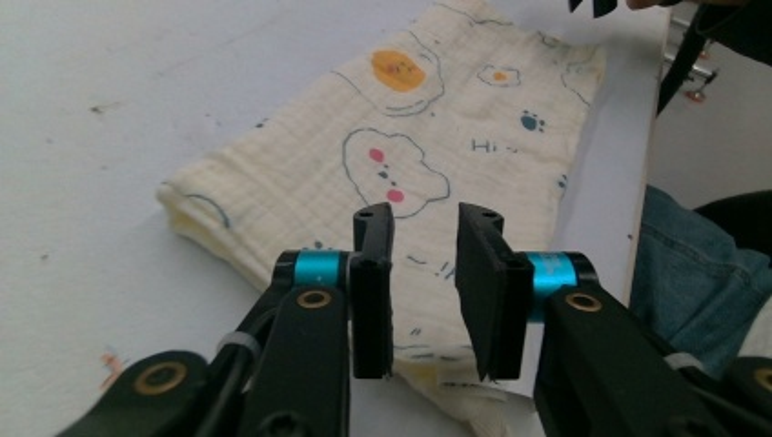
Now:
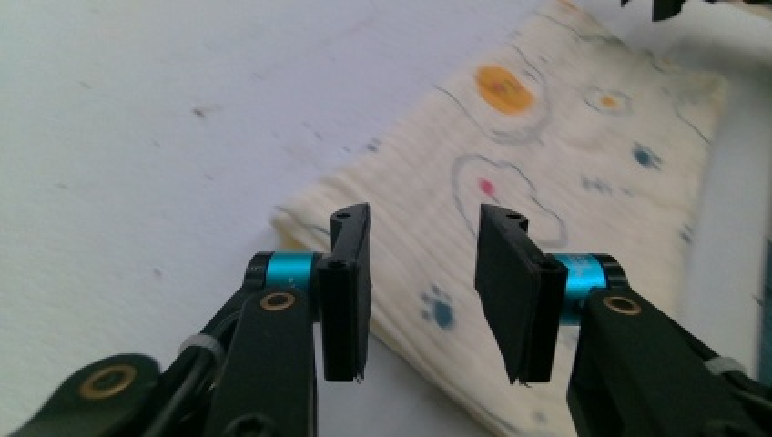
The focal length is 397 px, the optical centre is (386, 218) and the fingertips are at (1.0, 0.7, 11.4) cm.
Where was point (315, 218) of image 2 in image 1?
[196, 188]
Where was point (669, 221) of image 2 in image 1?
[548, 172]
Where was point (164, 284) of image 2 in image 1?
[50, 267]
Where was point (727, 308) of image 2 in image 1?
[599, 242]
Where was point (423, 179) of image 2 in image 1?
[310, 150]
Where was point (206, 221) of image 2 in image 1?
[99, 207]
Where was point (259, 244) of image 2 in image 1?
[153, 223]
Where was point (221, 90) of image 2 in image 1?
[121, 88]
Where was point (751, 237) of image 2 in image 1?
[628, 183]
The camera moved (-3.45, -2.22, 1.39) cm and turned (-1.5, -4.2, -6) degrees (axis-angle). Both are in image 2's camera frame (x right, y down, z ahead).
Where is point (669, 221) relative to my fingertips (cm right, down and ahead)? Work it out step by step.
Match in image 1: (548, 172)
Lens distortion: small
With the camera's turn undone = (548, 172) rotated by (1.5, 4.2, 6) degrees = (588, 179)
Parallax in x = 588 - 669 = -81 px
Pixels from centre = 588 - 386 = 202 px
Depth = (focal length × move right - pixels from centre × move ahead) / parallax = (397 × (-3.45) - 202 × 1.39) / (-81) = (-1369.65 - 280.78) / (-81) = -1650.43 / (-81) = 20.4 cm
Right of the camera ≈ 14.7 cm
Down from the camera ≈ 0.1 cm
From the fingertips = (right, down, depth) - fingertips = (14.7, 0.1, 20.4) - (1.0, 0.7, 11.4) = (13.7, -0.6, 9.0) cm
Is that point where the fingertips would close? no
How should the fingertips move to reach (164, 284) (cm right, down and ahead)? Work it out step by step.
Match in image 1: (50, 267)
Lens distortion: small
With the camera's turn undone = (50, 267) rotated by (1.5, 4.2, 6) degrees = (95, 222)
Parallax in x = 95 - 164 = -69 px
Pixels from centre = 95 - 386 = -291 px
Depth = (focal length × move right - pixels from centre × move ahead) / parallax = (397 × (-3.45) - (-291) × 1.39) / (-69) = (-1369.65 - (-404.49)) / (-69) = -965.16 / (-69) = 14.0 cm
Right of the camera = (x - centre x) × depth / focal length = (164 - 386) × 14.0 / 397 = -7.8 cm
Down from the camera = (y - centre y) × depth / focal length = (284 - 218) × 14.0 / 397 = 2.3 cm
From the fingertips = (right, down, depth) - fingertips = (-7.8, 2.3, 14.0) - (1.0, 0.7, 11.4) = (-8.8, 1.6, 2.6) cm
Is that point where the fingertips would close? no
